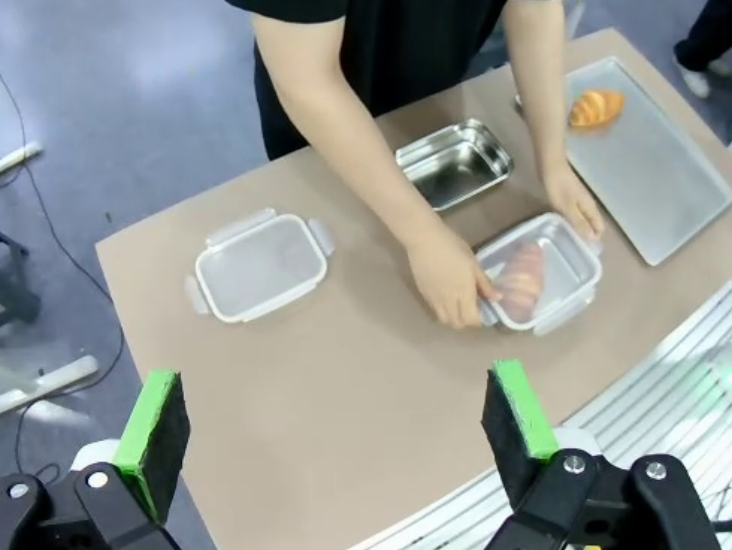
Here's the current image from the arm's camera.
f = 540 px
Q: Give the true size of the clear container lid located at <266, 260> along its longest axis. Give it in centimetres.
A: 23.1
